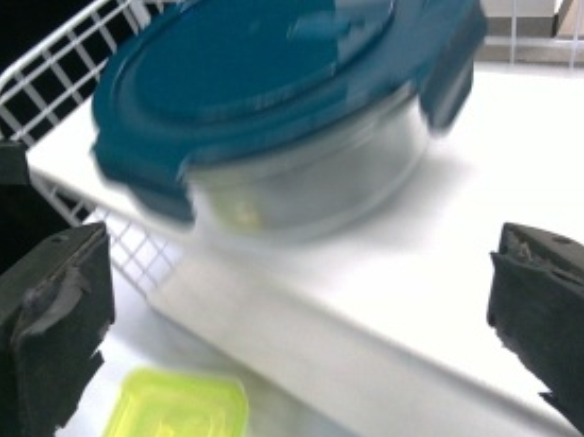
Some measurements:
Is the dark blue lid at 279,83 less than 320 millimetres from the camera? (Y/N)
Y.

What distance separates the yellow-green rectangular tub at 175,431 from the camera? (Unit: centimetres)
Approximately 32.3 centimetres.

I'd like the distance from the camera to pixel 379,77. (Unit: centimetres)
Approximately 14.1 centimetres.

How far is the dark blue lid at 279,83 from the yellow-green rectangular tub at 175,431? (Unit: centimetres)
Approximately 27.1 centimetres.

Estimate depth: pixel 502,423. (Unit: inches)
Approximately 11.8 inches.

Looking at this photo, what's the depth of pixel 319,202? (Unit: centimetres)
Approximately 18.2 centimetres.

